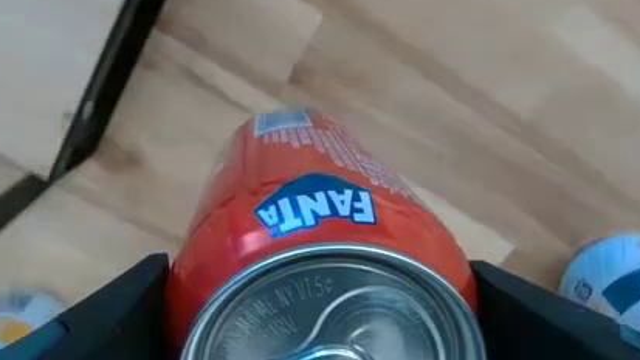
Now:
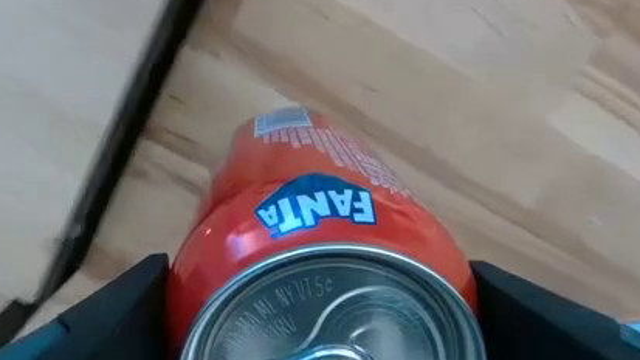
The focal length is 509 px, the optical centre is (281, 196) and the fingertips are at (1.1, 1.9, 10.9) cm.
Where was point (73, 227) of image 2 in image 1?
[84, 103]
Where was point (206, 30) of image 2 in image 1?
out of view
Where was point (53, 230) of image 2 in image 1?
[69, 106]
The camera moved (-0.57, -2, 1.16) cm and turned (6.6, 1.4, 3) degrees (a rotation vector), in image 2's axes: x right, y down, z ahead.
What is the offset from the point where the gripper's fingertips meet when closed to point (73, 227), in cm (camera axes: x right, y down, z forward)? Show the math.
Same point in image 1: (84, 103)
Lens distortion: small
Without the rotation = (84, 103) rotated by (-6.6, -1.4, -3) degrees = (69, 173)
Parallax in y = 173 - 227 = -54 px
Pixels from centre = 173 - 196 = -23 px
Depth = (focal length × move down - pixels from centre × move ahead) / parallax = (509 × (-2) - (-23) × 1.16) / (-54) = (-1018 - (-26.68)) / (-54) = -991.32 / (-54) = 18.4 cm
Right of the camera = (x - centre x) × depth / focal length = (73 - 281) × 18.4 / 509 = -7.5 cm
Down from the camera = (y - centre y) × depth / focal length = (227 - 196) × 18.4 / 509 = 1.1 cm
Offset = (right, down, depth) - fingertips = (-7.5, 1.1, 18.4) - (1.1, 1.9, 10.9) = (-8.6, -0.8, 7.5) cm
Between the fingers? no
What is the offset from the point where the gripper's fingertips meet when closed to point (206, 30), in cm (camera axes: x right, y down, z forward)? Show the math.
Same point in image 1: out of view, so can't triangulate
Estimated depth ≈ 20.7 cm
Right of the camera = (x - centre x) × depth / focal length = (206 - 281) × 20.7 / 509 = -3.1 cm
Down from the camera = (y - centre y) × depth / focal length = (30 - 196) × 20.7 / 509 = -6.8 cm
Offset = (right, down, depth) - fingertips = (-3.1, -6.8, 20.7) - (1.1, 1.9, 10.9) = (-4.2, -8.7, 9.8) cm
Between the fingers? no
